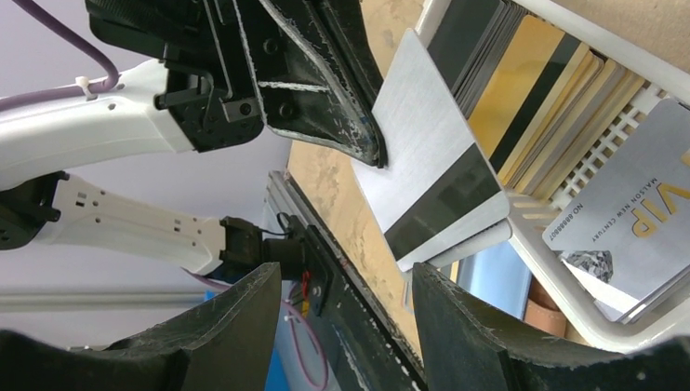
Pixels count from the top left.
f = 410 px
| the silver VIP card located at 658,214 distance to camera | 16 centimetres |
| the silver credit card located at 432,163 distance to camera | 12 centimetres |
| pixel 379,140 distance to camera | 14 centimetres |
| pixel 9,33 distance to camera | 62 centimetres |
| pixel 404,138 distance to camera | 13 centimetres |
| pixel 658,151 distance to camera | 16 centimetres |
